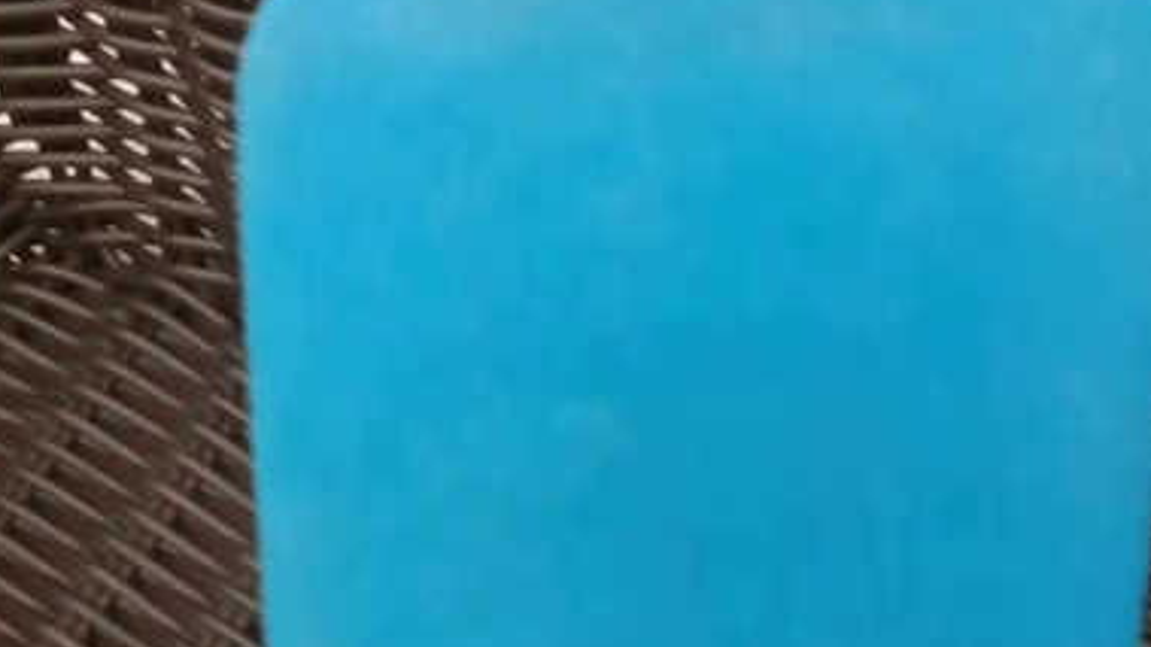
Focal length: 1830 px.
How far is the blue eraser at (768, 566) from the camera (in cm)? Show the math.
Actual size ≈ 4.9 cm
Endpoints: (262, 566), (1146, 566)
Size in the image = 1146 - 262 = 884 px
Depth = focal length * actual size / size in the image = 1830 * 4.9 / 884 = 10.1 cm
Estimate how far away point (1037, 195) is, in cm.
9.4
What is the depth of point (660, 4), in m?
0.09
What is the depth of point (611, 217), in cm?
9.5
